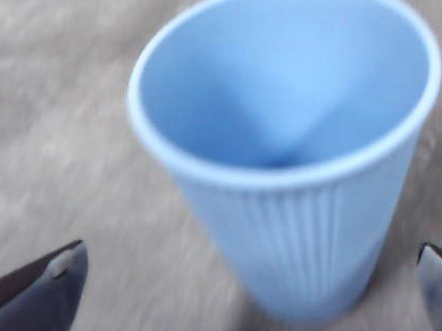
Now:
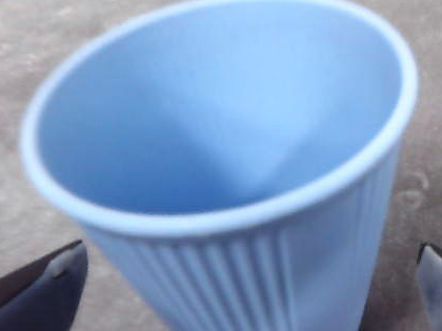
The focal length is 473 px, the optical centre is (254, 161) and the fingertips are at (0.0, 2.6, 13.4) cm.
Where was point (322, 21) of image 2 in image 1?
[357, 9]
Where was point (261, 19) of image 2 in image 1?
[304, 5]
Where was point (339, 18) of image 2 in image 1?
[372, 7]
